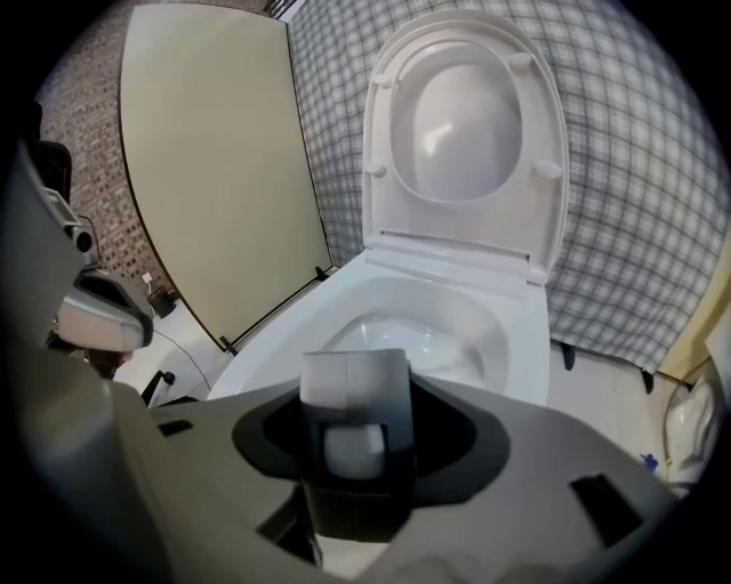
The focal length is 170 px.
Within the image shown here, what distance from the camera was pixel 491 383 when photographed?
0.163 meters

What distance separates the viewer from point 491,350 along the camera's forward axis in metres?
0.198

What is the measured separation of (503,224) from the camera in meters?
0.230

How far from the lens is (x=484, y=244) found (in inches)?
10.38

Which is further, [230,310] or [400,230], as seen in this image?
[230,310]

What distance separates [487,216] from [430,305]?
18.7cm

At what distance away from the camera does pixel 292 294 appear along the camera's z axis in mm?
1022

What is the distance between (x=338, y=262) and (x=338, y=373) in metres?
1.118

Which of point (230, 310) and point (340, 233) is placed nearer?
point (230, 310)

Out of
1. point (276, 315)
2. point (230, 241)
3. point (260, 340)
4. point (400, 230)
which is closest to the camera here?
point (260, 340)

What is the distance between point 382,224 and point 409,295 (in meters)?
0.173

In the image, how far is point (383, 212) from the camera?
1.172 feet

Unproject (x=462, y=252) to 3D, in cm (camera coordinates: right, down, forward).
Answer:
(16.8, -7.0, 28.4)

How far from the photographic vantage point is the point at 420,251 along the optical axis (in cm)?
31.7

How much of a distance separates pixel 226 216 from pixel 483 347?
1.012 meters

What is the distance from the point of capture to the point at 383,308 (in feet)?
1.200

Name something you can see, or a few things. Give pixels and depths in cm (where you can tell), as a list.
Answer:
- bowl (411, 338): 36.8 cm
- white handle (354, 447)

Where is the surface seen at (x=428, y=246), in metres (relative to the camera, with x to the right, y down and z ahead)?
(0.117, -0.086, 0.316)
